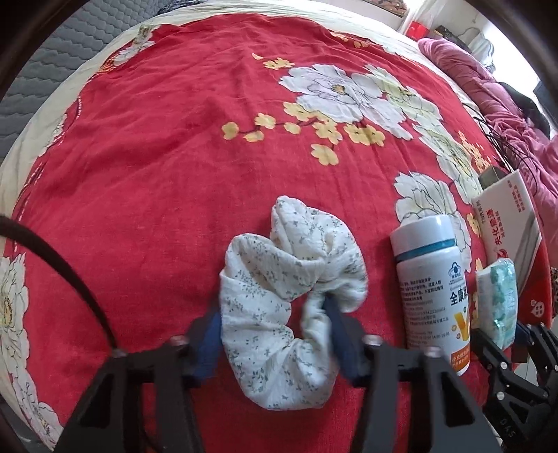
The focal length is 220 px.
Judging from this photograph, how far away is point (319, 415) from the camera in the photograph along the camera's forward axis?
0.308ft

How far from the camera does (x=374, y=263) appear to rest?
13.0cm

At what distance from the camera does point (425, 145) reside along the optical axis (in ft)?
0.614

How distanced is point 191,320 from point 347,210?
0.393 ft

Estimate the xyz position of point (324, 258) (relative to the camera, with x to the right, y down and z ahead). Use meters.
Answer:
(0.021, 0.007, 0.095)

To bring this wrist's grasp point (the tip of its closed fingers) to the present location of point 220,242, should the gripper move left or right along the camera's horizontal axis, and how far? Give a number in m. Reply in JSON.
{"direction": "left", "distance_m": 0.032}

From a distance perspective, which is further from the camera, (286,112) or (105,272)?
(286,112)

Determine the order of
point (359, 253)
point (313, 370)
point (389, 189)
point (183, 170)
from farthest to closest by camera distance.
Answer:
point (389, 189) → point (183, 170) → point (359, 253) → point (313, 370)

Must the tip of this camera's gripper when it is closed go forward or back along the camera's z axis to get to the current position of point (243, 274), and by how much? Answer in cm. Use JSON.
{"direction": "back", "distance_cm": 3.2}

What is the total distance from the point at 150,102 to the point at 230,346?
0.227m

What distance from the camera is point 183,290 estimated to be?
0.107m

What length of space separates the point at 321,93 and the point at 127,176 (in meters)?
0.211

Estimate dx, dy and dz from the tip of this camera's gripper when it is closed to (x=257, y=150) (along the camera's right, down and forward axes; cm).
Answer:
(-1.4, -10.3, 1.5)

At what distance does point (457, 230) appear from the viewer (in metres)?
0.155

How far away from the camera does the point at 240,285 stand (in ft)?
0.315

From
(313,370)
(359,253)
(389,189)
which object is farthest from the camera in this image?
(389,189)

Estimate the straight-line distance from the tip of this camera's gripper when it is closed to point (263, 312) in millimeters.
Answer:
37

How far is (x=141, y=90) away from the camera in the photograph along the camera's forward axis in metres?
0.160

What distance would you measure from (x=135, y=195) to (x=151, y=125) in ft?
0.241

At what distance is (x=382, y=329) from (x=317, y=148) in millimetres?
141

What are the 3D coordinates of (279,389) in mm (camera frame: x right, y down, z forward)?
(1, 67, 82)

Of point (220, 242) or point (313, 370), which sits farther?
point (220, 242)

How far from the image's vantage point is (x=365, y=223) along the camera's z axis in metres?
0.139

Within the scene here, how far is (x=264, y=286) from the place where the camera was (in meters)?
0.098

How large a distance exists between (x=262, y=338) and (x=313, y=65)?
0.331 metres

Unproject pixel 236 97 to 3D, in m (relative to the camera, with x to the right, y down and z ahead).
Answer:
(-0.039, -0.141, 0.168)

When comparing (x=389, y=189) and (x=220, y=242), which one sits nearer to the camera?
(x=220, y=242)
